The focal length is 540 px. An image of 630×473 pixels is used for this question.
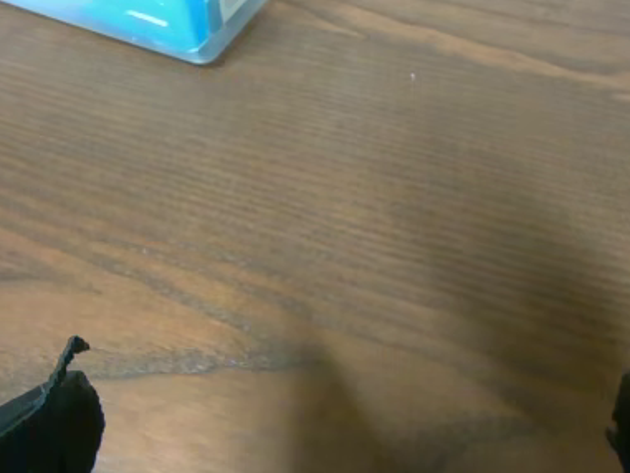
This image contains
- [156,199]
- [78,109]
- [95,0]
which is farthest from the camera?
[95,0]

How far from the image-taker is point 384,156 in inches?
9.74

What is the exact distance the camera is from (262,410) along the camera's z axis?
0.624 ft

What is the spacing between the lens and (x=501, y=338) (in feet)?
0.66

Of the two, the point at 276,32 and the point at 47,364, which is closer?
the point at 47,364

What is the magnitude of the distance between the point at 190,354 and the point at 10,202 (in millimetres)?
107

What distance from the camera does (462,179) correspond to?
241mm

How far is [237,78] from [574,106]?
173 mm

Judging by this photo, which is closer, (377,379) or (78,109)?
(377,379)

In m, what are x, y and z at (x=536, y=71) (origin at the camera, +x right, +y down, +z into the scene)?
(0.119, -0.088, 0.277)

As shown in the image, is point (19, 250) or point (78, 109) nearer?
point (19, 250)

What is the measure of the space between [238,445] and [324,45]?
8.01 inches

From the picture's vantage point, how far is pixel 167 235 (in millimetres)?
227

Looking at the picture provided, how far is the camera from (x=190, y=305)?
0.21 m

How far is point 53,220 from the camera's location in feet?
0.76

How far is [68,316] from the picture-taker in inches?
8.23

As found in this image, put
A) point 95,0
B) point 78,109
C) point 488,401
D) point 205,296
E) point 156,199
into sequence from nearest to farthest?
1. point 488,401
2. point 205,296
3. point 156,199
4. point 78,109
5. point 95,0

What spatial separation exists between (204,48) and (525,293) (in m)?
0.19

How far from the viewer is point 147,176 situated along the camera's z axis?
0.795ft

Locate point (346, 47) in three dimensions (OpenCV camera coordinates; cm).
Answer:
(1.7, -10.2, 28.6)

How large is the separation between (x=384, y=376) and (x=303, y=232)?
6.8 centimetres

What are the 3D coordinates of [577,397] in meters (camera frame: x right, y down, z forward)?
(0.096, 0.059, 0.190)

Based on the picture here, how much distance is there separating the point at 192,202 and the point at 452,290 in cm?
11.5
